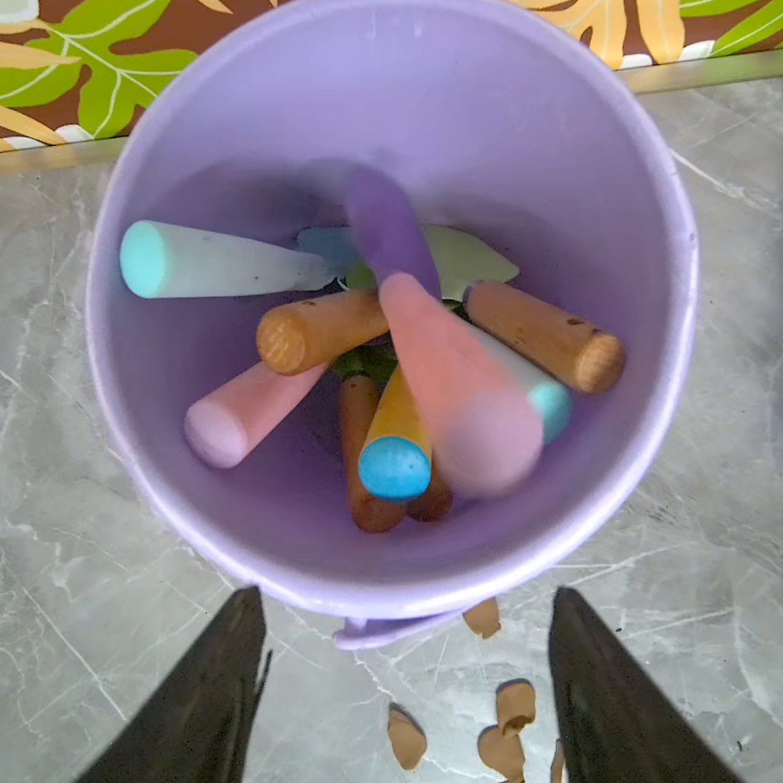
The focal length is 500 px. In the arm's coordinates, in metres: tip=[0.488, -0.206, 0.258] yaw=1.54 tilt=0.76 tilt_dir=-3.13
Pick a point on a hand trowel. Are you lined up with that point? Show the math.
Hand trowel: pixel (435, 359)
Spot straight below the gripper: (410, 576)
Offset right in the picture: about 0.008 m
Offset up in the picture: about 0.063 m
Picture right, in the arm's axes = (cos(yaw), sin(yaw)) = (cos(1.54), sin(1.54)) = (0.031, 1.000)
Picture up, in the arm's axes = (-sin(yaw), cos(yaw)) = (-1.000, 0.031)
Move = offset right * picture right + offset up * picture up = 0.008 * (0.031, 1.000) + 0.063 * (-1.000, 0.031) = (-0.063, 0.010) m
New position = tip + move = (0.488, -0.206) + (-0.063, 0.010) = (0.425, -0.196) m
Distance to move = sqrt((-0.063)^2 + 0.010^2) = 0.064 m
Lined up (within 0.02 m)? 0.064 >= 0.02, so no
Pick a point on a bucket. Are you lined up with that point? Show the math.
Bucket: pixel (386, 25)
Spot straight below the gripper: (410, 576)
Offset right in the picture: about -0.009 m
Offset up in the picture: about 0.187 m
Picture right, in the arm's axes = (cos(yaw), sin(yaw)) = (cos(1.54), sin(1.54)) = (0.031, 1.000)
Picture up, in the arm's axes = (-sin(yaw), cos(yaw)) = (-1.000, 0.031)
Move = offset right * picture right + offset up * picture up = -0.009 * (0.031, 1.000) + 0.187 * (-1.000, 0.031) = (-0.187, -0.003) m
New position = tip + move = (0.488, -0.206) + (-0.187, -0.003) = (0.301, -0.209) m
Distance to move = sqrt((-0.187)^2 + (-0.003)^2) = 0.187 m
Lined up (within 0.02 m)? 0.187 >= 0.02, so no
